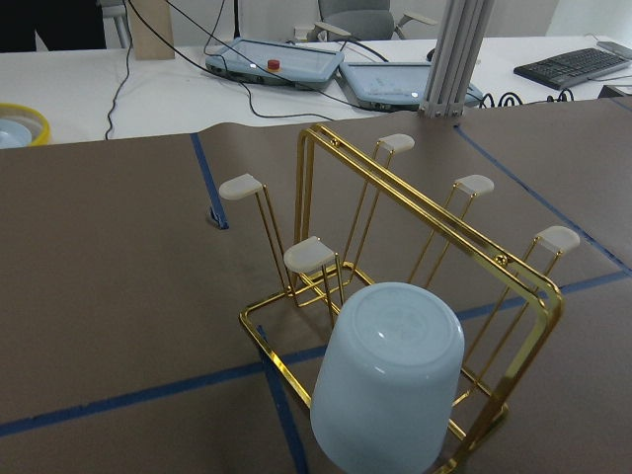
how far the spot at 581,71 from the spot at 95,276
Answer in cm.
=> 112.1
how far the spot at 530,198 from the spot at 200,163
Answer in cm.
=> 41.6
how far the spot at 571,316 from the spot at 12,313
Answer in cm.
=> 49.8
Is the spot at 200,163 nearer the camera than the spot at 404,264, or is it the reverse?
=> spot at 404,264
How far from the camera would you say the spot at 12,313 is? Answer in cm.
=> 37.5
